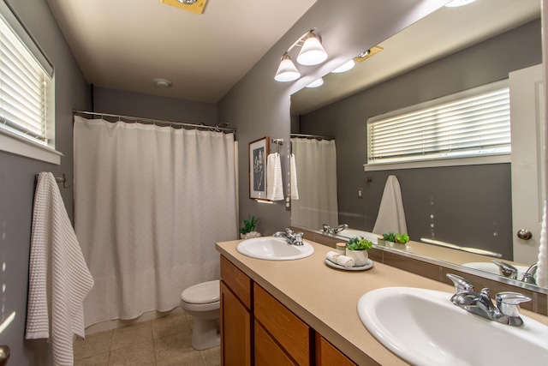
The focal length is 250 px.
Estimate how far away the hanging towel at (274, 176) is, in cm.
195.8
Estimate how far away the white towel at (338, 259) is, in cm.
113.2
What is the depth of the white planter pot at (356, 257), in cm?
113.0
